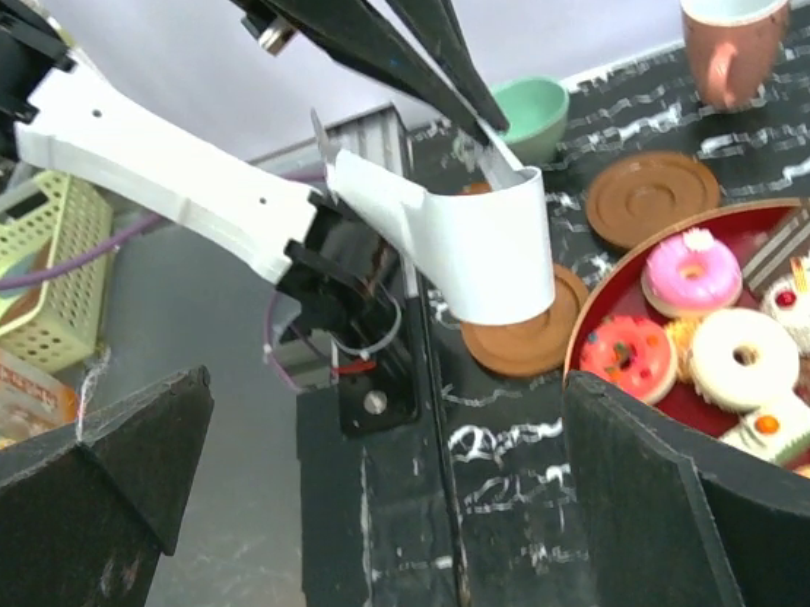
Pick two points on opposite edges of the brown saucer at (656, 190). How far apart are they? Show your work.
Physical size ≈ 10.7 cm
Edge pixels: (590, 221), (704, 165)
Size in the image = √((704 − 590)² + (221 − 165)²) = 127 px
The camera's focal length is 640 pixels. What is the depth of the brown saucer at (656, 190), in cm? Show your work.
Depth = focal length × physical size ÷ size in the image = 640 × 10.7 ÷ 127 = 53.9 cm
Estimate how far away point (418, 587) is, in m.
0.444
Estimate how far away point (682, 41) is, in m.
0.654
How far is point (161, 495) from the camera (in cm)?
12.1
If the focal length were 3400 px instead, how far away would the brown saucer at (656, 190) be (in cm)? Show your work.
Depth = focal length × physical size ÷ size in the image = 3400 × 10.7 ÷ 127 = 286.5 cm
